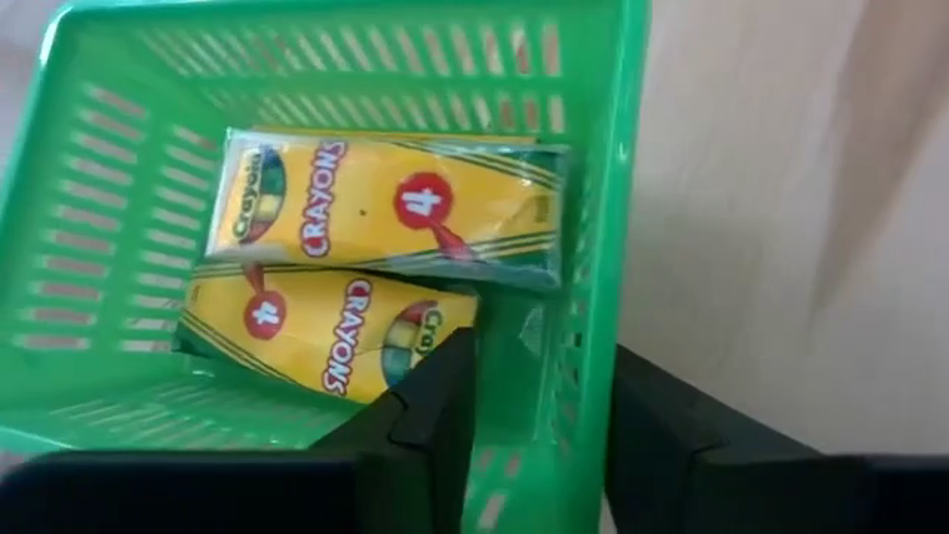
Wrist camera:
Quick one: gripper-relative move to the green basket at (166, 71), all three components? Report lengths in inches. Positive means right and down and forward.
(-4.1, -2.5, 2.3)

